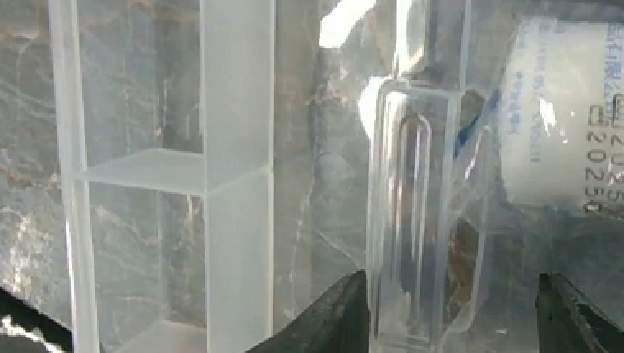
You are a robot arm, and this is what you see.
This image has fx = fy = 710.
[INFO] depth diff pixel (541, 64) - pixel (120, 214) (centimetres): -7.7
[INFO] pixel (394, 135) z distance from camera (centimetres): 13.7
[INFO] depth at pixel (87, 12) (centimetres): 18.1
